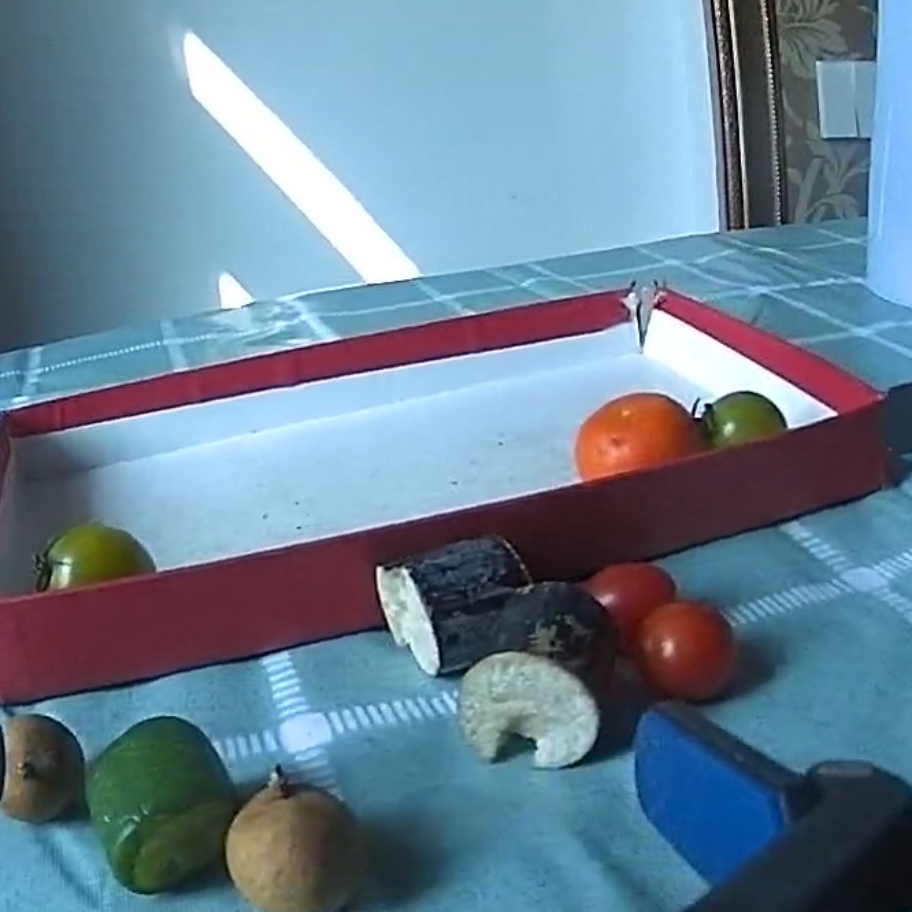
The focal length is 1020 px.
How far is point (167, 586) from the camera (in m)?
0.275
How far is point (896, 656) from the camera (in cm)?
24.7
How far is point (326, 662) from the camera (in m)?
0.288
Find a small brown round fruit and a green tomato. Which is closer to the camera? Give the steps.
Small brown round fruit: pixel (293, 841), depth ≈ 19.1 cm
Green tomato: pixel (742, 415), depth ≈ 33.7 cm
Depths: 19.1 < 33.7
Closer to the camera: small brown round fruit
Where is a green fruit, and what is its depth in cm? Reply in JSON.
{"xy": [156, 792], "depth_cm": 20.2}
